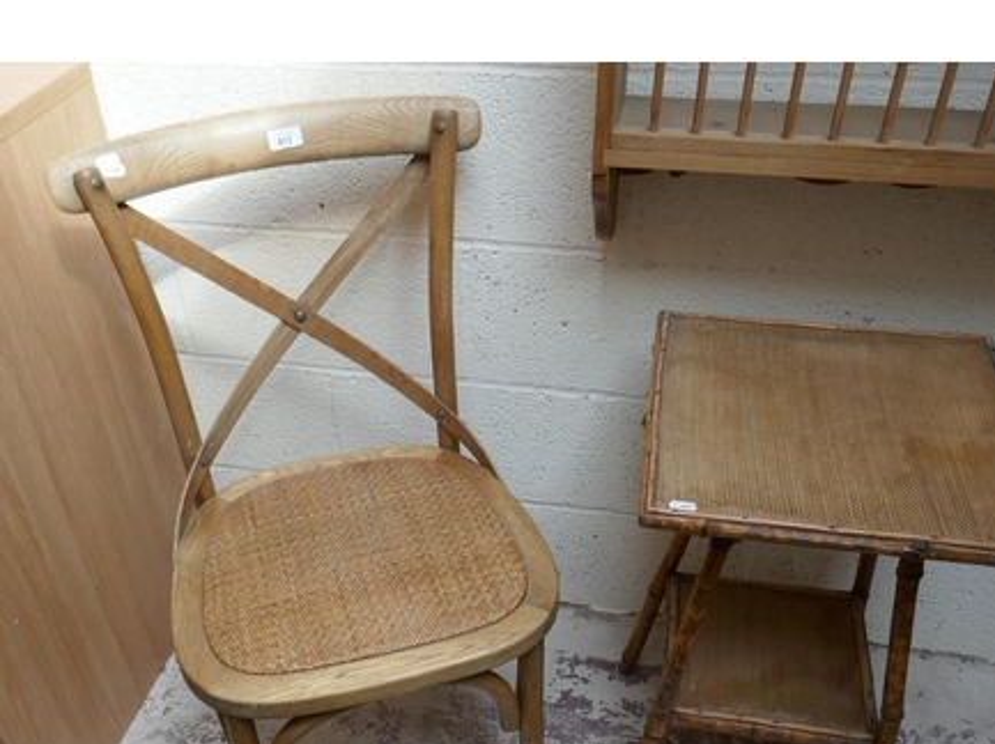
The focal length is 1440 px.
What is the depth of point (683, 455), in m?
1.433
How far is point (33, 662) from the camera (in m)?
1.658
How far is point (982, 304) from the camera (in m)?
1.680
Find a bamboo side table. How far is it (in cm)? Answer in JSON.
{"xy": [821, 487], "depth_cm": 140.6}
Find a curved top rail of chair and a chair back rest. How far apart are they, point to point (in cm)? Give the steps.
Curved top rail of chair: at (263, 141), depth ≈ 151.4 cm
Chair back rest: at (288, 313), depth ≈ 158.2 cm
Gap across the image ≈ 17.1 cm
Depth gap = 158.2 - 151.4 = 6.8 cm
Total distance = √(gap across the image² + depth gap²) = √(17.1² + 6.8²) = 18.4 cm
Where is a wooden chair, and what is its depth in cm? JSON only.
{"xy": [345, 517], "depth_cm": 163.5}
